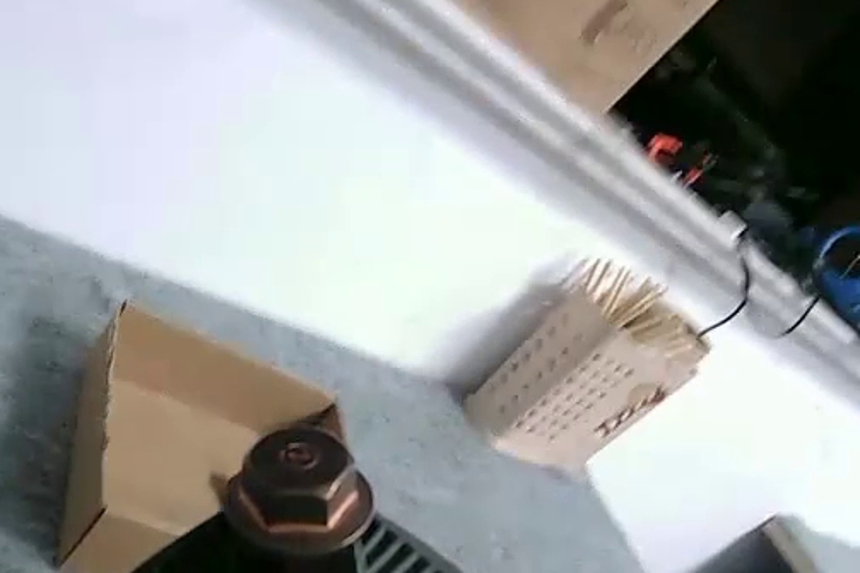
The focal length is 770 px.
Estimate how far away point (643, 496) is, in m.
1.018
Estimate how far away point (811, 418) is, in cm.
97.3
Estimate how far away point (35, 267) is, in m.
0.494
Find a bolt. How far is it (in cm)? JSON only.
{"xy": [296, 488], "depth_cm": 10.7}
